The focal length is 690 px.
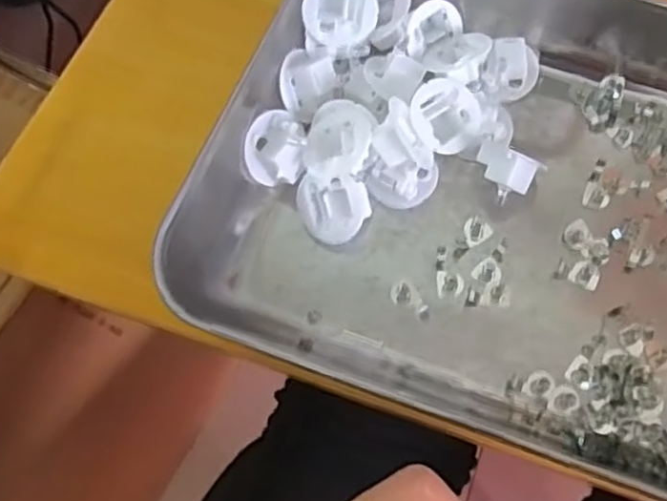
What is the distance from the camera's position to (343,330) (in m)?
0.289

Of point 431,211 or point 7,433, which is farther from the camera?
point 7,433

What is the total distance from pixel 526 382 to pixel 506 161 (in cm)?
9.0

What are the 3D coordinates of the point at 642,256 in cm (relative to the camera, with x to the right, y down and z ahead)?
(13.4, 0.3, 28.6)

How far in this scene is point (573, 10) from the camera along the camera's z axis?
31.2 centimetres

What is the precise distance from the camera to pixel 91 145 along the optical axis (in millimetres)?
341

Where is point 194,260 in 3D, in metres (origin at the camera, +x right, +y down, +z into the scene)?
(-0.053, 0.003, 0.276)

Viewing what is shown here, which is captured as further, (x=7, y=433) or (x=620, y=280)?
(x=7, y=433)

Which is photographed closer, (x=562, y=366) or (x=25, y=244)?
(x=562, y=366)

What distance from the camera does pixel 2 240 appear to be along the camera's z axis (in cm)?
31.9

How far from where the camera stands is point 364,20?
302mm

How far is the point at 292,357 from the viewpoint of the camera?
0.966 feet

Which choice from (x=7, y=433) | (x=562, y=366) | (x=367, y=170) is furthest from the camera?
(x=7, y=433)

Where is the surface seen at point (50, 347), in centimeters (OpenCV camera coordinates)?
(-16.0, 5.4, 42.5)

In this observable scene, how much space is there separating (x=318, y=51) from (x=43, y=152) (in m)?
0.135

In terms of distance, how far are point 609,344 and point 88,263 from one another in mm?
237

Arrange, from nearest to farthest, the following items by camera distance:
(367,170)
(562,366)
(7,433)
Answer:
(562,366), (367,170), (7,433)

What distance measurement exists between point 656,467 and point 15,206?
28.9 cm

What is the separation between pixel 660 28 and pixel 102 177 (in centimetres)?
27.5

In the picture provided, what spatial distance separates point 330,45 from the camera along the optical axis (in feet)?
1.013

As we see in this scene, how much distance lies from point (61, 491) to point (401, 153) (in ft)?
1.327

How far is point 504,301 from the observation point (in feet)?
0.937

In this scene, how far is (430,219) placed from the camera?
301mm
